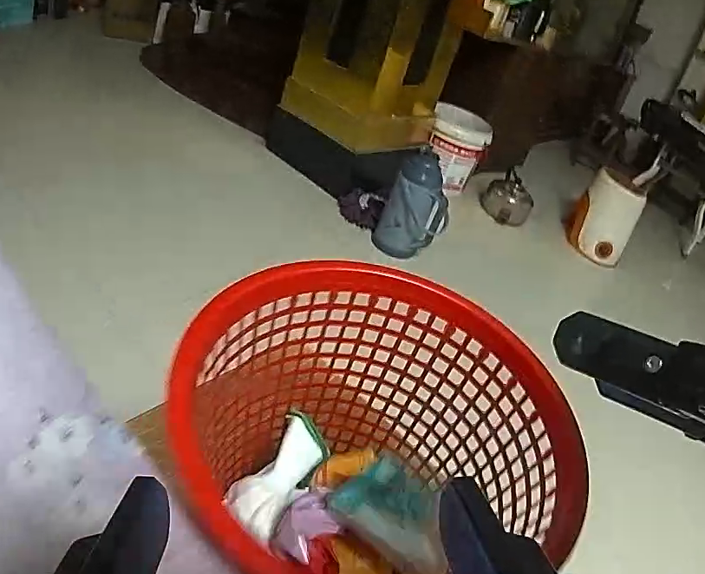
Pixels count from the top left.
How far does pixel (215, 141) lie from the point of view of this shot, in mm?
2173
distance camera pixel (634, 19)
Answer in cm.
380.4
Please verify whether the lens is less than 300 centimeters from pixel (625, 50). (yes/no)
No
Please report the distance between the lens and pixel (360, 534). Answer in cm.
26.9
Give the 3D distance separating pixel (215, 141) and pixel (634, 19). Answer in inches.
153.6
